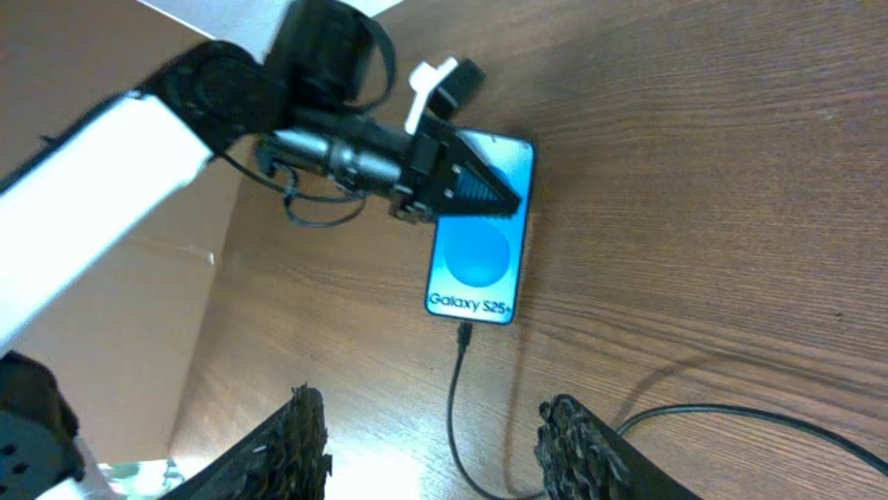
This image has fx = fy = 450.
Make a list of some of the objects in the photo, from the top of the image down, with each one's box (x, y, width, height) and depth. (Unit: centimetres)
1. black charging cable: [447, 322, 98, 178], 41.5 cm
2. black charging cable: [617, 404, 271, 72], 24.1 cm

